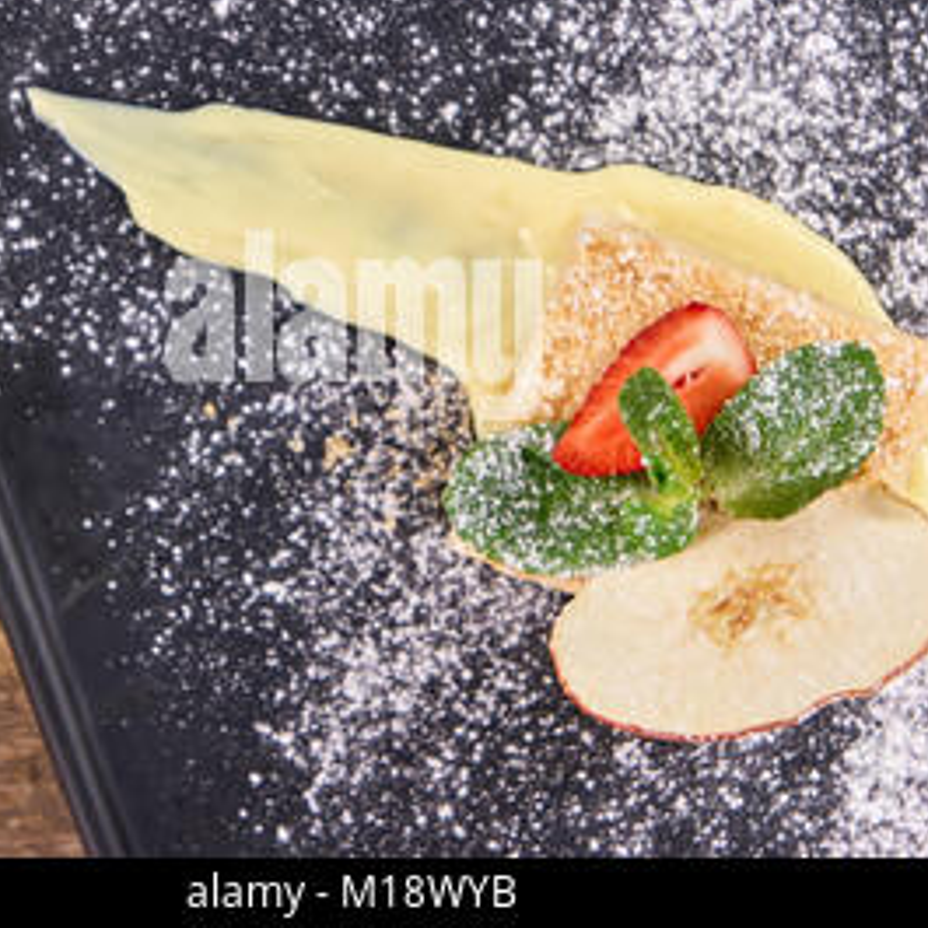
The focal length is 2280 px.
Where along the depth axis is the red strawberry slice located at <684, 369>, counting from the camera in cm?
37.4
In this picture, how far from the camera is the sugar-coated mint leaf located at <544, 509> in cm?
36.8
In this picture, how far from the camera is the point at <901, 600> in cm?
38.3
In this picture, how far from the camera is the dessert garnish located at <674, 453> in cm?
35.8
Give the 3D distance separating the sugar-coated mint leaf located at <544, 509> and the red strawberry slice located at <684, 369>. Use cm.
3.3
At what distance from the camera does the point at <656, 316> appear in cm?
38.2
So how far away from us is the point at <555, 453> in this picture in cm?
37.5
